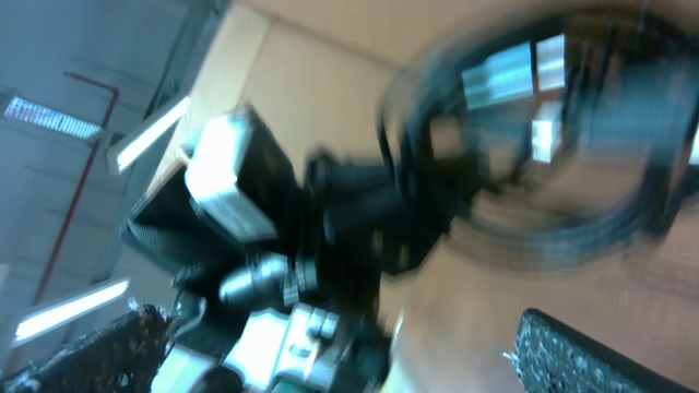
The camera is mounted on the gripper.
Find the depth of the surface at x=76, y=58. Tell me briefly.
Seen from the camera, the surface at x=76, y=58 lies at a depth of 269.9 cm.
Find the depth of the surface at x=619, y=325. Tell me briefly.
Seen from the camera, the surface at x=619, y=325 lies at a depth of 36.5 cm.
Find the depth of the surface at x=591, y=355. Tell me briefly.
Seen from the camera, the surface at x=591, y=355 lies at a depth of 6.9 cm.
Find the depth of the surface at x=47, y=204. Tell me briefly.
Seen from the camera, the surface at x=47, y=204 lies at a depth of 268.8 cm.
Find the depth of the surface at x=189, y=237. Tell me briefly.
Seen from the camera, the surface at x=189, y=237 lies at a depth of 21.6 cm.
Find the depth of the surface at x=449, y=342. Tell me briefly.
Seen from the camera, the surface at x=449, y=342 lies at a depth of 70.6 cm.
